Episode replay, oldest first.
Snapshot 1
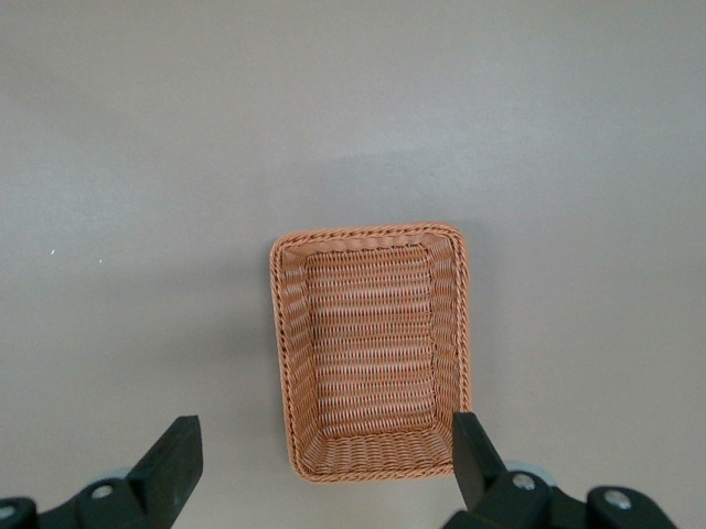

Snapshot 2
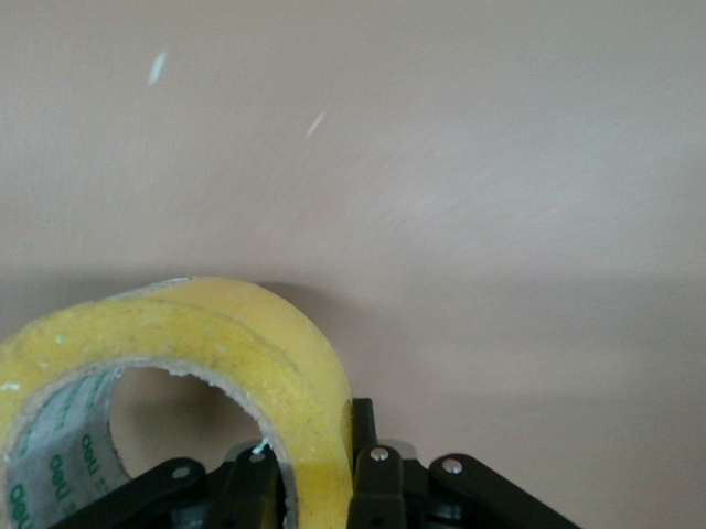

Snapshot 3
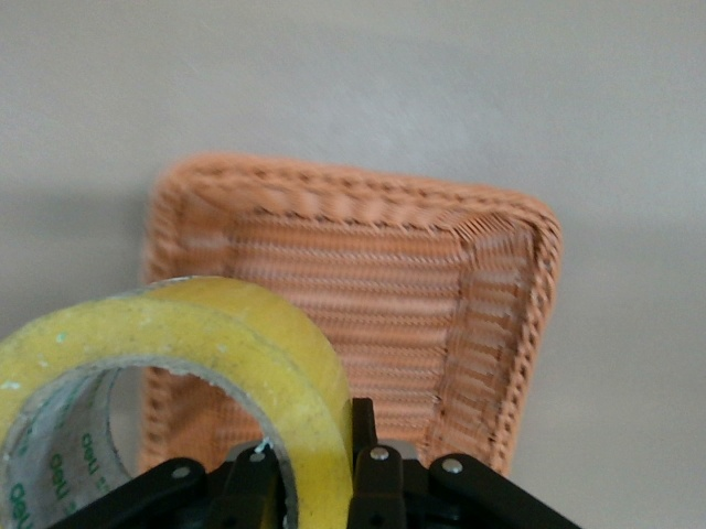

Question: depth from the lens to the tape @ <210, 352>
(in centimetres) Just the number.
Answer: 10.5

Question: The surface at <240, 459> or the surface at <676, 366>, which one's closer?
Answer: surface at <240, 459>

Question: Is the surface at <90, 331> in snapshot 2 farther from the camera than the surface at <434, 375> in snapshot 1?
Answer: no

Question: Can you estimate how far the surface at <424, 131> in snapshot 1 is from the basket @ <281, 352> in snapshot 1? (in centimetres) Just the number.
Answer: 34.5

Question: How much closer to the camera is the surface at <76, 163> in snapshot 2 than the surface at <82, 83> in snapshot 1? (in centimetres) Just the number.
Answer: 39.1

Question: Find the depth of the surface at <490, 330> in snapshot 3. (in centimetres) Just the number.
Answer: 30.0

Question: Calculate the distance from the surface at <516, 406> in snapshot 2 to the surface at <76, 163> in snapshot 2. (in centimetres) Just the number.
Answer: 21.2

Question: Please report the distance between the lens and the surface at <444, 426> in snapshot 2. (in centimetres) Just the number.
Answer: 18.8

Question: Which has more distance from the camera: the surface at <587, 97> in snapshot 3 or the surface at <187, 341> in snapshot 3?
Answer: surface at <587, 97> in snapshot 3

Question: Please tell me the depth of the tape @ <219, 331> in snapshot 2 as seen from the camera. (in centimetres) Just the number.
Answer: 10.4

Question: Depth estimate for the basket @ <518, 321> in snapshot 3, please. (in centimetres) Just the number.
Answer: 28.2

